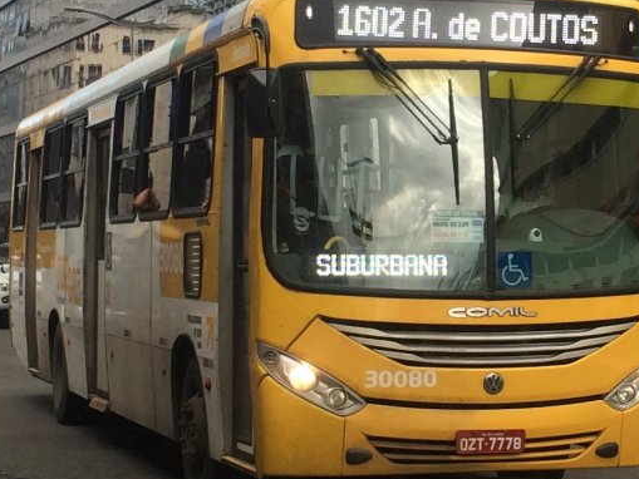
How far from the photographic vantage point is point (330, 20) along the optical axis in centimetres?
879

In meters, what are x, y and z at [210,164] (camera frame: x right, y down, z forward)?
(-0.63, -0.43, 9.55)

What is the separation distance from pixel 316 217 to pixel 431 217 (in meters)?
0.59

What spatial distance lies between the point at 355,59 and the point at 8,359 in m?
16.0

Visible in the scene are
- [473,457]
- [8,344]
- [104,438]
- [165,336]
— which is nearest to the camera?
[473,457]

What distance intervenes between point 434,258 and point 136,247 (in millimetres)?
3513

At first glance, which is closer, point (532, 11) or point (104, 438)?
point (532, 11)

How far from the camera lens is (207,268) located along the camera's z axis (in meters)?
9.52

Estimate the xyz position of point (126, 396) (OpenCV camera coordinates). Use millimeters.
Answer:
(-1411, 1150, 12053)

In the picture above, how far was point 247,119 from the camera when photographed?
27.8 ft

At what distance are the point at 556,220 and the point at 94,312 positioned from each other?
552 centimetres

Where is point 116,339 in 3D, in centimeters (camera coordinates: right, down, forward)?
(-151, 74, 1230)

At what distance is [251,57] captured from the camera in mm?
8989

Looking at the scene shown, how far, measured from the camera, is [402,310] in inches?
331

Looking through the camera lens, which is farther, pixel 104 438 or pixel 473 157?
pixel 104 438

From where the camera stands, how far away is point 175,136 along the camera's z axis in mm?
10506

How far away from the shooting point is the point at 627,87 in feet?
29.9

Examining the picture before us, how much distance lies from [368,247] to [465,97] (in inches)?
38.5

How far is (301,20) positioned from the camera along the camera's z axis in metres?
8.77

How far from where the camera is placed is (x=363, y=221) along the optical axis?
27.9ft

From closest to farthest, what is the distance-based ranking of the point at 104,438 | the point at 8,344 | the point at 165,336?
the point at 165,336, the point at 104,438, the point at 8,344

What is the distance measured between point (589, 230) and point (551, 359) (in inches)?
29.9

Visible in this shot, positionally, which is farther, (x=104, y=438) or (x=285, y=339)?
(x=104, y=438)
